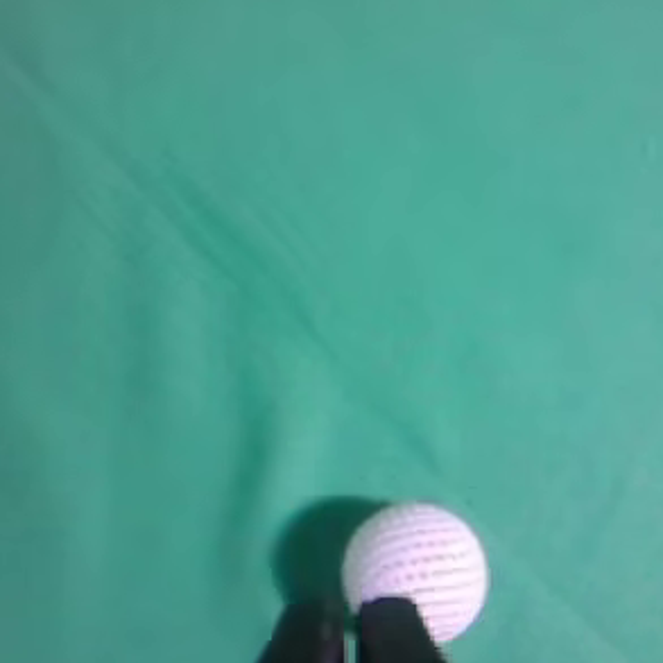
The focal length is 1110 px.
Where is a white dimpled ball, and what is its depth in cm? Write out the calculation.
Location: (417, 550)
Endpoints: (351, 542), (485, 592)
Span in pixels = sqrt((485 - 351)^2 + (592 - 542)^2) = 143 px
Real span ≈ 4.0 cm
Depth = focal length * real span / span in pixels = 1110 * 4.0 / 143 = 31.0 cm
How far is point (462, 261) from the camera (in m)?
0.355
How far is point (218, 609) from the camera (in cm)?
34.2
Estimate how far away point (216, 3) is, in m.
0.373
